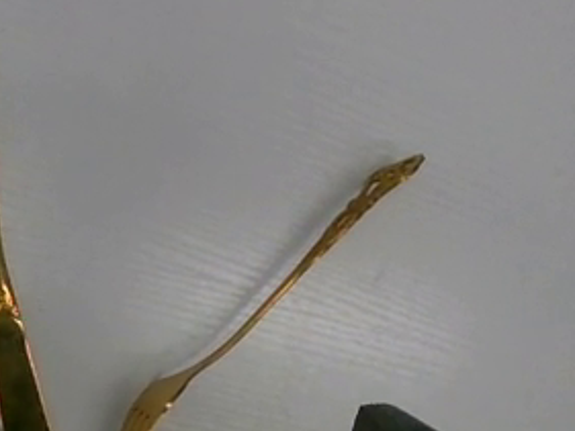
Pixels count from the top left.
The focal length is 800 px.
The estimated depth of pixel (113, 274) from the camera is 0.31 m.
The distance from the camera to pixel (9, 41) is 0.30 m.
Pixel (250, 266) is at a depth of 0.33 m.
